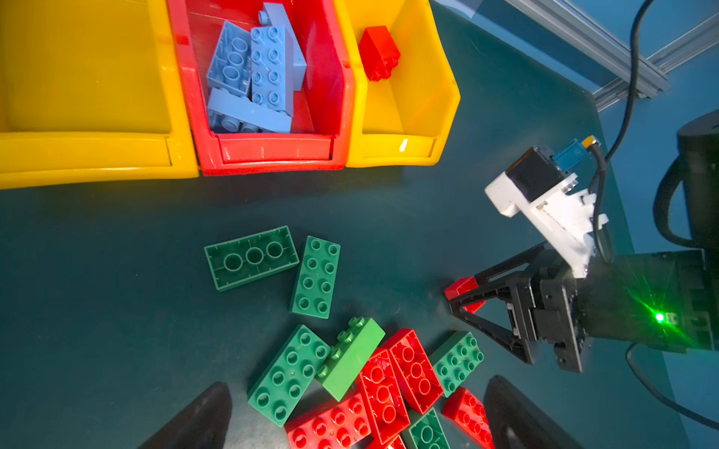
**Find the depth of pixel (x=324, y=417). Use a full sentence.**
From the lens, pixel (x=324, y=417) is about 196 millimetres away.

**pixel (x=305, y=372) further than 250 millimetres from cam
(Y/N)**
N

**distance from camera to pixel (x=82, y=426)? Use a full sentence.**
The depth of pixel (x=82, y=426) is 156 millimetres.

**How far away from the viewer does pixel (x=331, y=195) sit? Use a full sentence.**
The depth of pixel (x=331, y=195) is 259 millimetres.

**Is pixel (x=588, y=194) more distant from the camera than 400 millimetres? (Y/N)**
N

